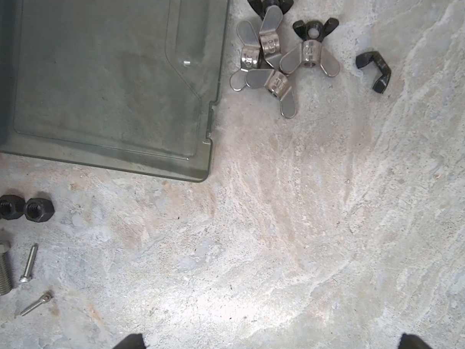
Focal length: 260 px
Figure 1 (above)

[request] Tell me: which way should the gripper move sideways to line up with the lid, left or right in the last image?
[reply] Left.
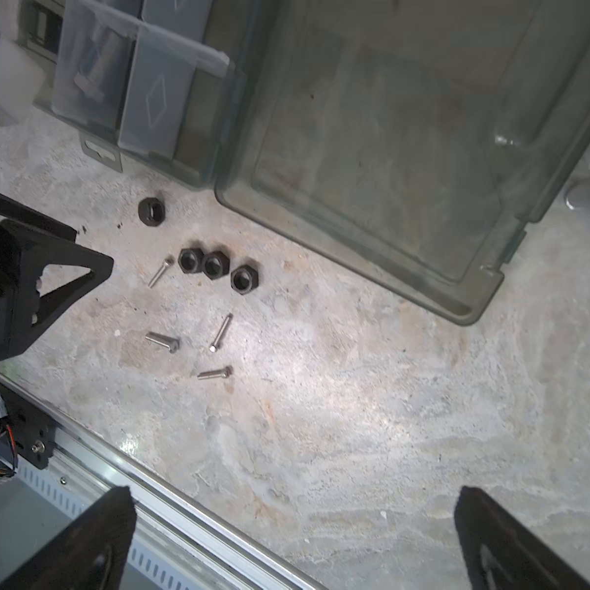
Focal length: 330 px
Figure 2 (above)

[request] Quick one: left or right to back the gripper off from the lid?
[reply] Left.
